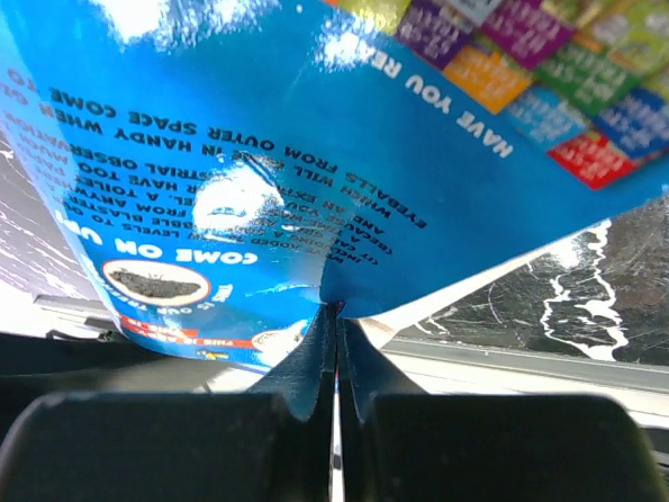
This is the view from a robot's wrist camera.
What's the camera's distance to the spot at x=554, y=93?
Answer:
Approx. 6.5 cm.
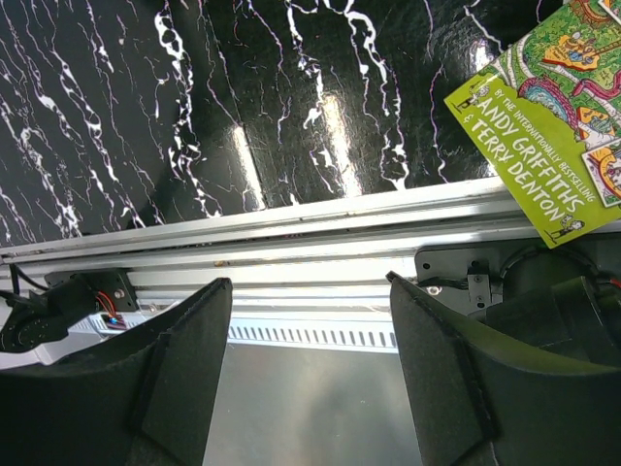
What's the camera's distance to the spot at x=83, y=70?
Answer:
Approx. 41.6 cm.
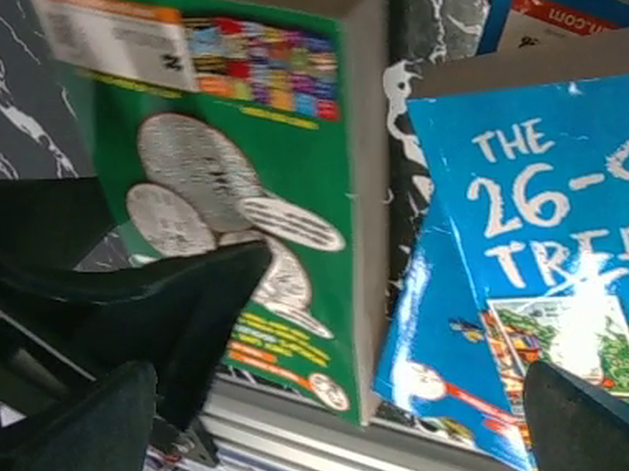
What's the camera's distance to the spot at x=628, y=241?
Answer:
Approx. 14.9 cm.
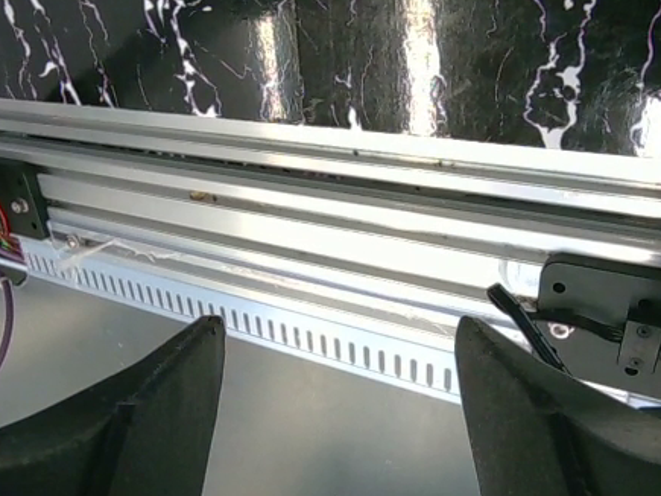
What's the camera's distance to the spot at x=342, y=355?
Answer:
Approx. 41.1 cm.
